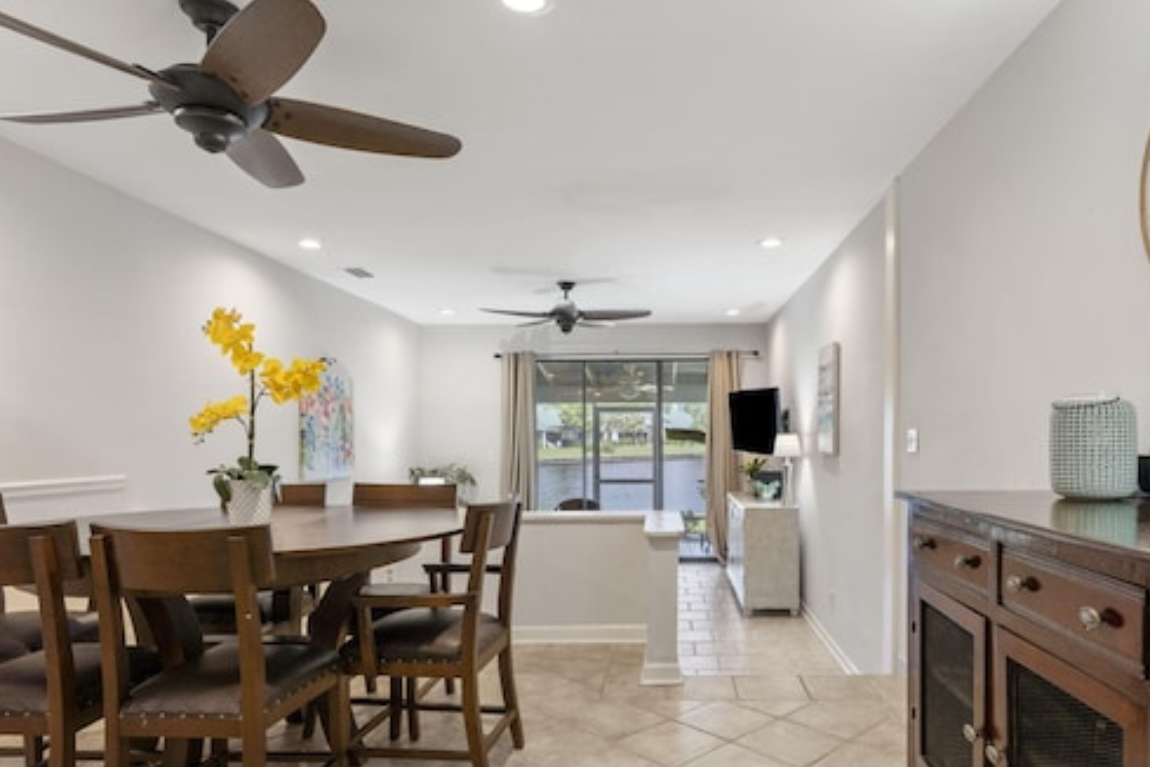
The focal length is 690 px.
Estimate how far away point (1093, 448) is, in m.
1.497
